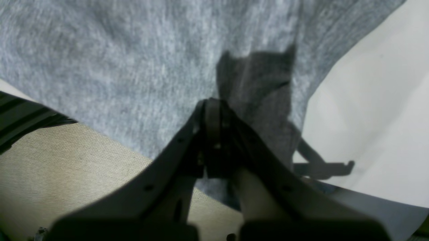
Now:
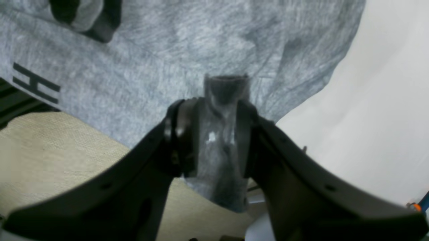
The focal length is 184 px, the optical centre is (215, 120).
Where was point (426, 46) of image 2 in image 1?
out of view
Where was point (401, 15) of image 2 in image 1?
out of view
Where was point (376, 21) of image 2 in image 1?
out of view
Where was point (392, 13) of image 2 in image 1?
out of view
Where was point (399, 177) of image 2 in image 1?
out of view
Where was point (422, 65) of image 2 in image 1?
out of view
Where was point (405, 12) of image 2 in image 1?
out of view
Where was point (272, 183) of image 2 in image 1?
on the gripper
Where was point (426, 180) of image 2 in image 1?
out of view
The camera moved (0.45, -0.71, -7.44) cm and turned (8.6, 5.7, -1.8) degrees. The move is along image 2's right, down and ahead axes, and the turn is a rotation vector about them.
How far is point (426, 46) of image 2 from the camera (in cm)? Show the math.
Same point in image 1: out of view, so can't triangulate
Estimated depth ≈ 14.6 cm
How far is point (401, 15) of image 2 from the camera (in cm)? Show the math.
Same point in image 1: out of view, so can't triangulate
Estimated depth ≈ 13.5 cm
